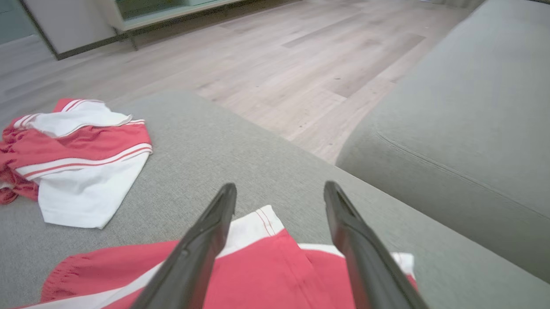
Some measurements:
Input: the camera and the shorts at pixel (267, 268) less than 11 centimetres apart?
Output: nope
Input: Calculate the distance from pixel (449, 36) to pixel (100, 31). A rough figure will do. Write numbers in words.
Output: two hundred twenty-one centimetres
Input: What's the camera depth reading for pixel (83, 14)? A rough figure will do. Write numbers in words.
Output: one hundred fifty-seven centimetres
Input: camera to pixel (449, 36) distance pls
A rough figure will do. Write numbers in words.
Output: seventy-six centimetres
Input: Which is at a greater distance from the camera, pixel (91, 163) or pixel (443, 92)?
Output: pixel (443, 92)
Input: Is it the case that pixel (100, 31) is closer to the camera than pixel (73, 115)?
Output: nope
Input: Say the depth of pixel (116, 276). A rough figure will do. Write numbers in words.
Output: seventeen centimetres
